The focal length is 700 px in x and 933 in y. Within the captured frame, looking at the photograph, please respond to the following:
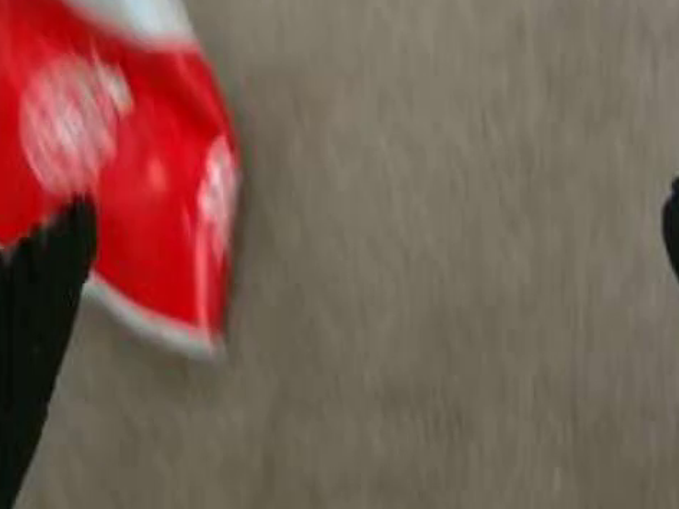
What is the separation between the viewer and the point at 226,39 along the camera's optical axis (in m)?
0.304

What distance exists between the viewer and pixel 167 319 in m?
0.260

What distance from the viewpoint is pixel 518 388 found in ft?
0.778

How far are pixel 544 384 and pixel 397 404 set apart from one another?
0.050 meters

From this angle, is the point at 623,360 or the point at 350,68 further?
the point at 350,68

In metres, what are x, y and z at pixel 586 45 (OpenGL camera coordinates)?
(0.092, 0.059, -0.261)

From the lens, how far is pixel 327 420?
251mm

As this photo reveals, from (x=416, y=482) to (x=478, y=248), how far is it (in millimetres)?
66

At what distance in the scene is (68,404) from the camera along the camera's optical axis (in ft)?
0.911

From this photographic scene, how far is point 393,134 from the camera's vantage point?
27.2 cm

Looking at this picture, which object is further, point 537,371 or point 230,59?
point 230,59

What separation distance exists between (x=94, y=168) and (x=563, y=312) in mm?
179

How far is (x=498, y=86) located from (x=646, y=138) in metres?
0.054

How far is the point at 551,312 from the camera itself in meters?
0.240

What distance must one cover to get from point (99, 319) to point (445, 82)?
0.514 feet

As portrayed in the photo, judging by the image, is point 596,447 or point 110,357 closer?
point 596,447

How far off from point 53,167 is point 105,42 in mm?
43

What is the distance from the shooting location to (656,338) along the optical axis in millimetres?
230

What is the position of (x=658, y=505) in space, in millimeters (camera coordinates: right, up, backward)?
(98, -58, -218)

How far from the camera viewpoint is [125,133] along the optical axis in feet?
0.873

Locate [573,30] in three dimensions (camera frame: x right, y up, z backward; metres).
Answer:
(0.088, 0.064, -0.264)
